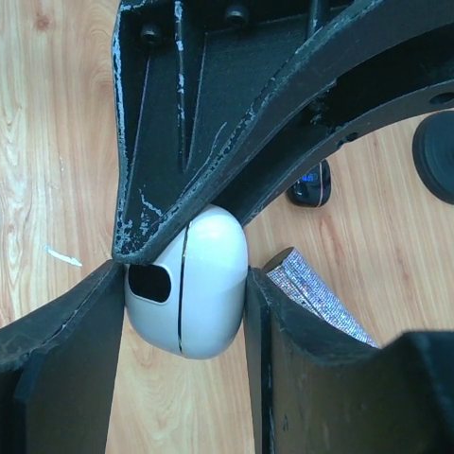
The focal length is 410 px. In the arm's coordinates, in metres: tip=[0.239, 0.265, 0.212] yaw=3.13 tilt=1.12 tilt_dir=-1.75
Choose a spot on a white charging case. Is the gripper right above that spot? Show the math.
White charging case: at (185, 290)
Spot straight below the gripper: (119, 296)
Gap right in the picture ≈ -0.005 m, ignoring height (the point only appears right of the landing spot because of the viewpoint)
Gap up in the picture ≈ -0.007 m
Picture right, in the arm's axes = (cos(yaw), sin(yaw)) = (cos(3.13), sin(3.13)) = (-1.000, 0.012)
Picture up, in the arm's axes = (-sin(yaw), cos(yaw)) = (-0.012, -1.000)
Move = gap right · picture right + gap up · picture up = -0.005 · (-1.000, 0.012) + (-0.007) · (-0.012, -1.000) = (0.005, 0.007) m
New position = tip + move = (0.239, 0.265) + (0.005, 0.007) = (0.244, 0.272) m
Length of the move = √(0.005² + 0.007²) = 0.009 m
Lined up (within 0.02 m)? 0.009 < 0.02, so yes
